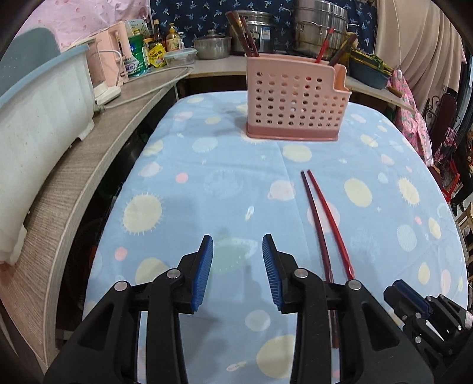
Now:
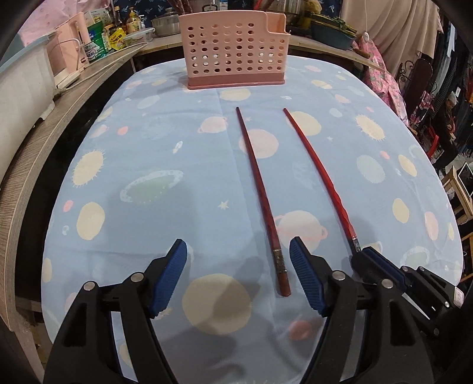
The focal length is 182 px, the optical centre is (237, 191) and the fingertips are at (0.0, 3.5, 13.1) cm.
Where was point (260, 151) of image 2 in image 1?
[326, 225]
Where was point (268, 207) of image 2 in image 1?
[332, 280]
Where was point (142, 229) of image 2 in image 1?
[219, 296]
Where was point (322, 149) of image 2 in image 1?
[372, 222]
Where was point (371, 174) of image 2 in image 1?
[406, 243]
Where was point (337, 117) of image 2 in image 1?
[384, 184]
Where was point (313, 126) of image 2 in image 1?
[365, 196]
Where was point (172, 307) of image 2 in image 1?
[246, 361]
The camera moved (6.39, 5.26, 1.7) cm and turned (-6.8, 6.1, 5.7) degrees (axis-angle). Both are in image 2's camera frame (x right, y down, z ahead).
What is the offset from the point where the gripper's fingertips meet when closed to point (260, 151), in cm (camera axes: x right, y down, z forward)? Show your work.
Match in image 1: (326, 225)
Lens distortion: too large to triangulate
Depth by eye ≈ 20.1 cm
Right of the camera ≈ 2.7 cm
Down from the camera ≈ -4.5 cm
Offset = (right, down, depth) - fingertips = (2.7, -4.5, 20.1) - (0.0, 3.5, 13.1) = (2.7, -8.0, 7.0) cm
Between the fingers? no
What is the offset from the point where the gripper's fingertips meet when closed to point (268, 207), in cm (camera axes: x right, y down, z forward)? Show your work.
Match in image 1: (332, 280)
Lens distortion: too large to triangulate
Depth by eye ≈ 16.3 cm
Right of the camera = (x - centre x) × depth / focal length = (268 - 237) × 16.3 / 182 = 2.8 cm
Down from the camera = (y - centre y) × depth / focal length = (207 - 191) × 16.3 / 182 = 1.4 cm
Offset = (right, down, depth) - fingertips = (2.8, 1.4, 16.3) - (0.0, 3.5, 13.1) = (2.8, -2.1, 3.2) cm
Between the fingers? no
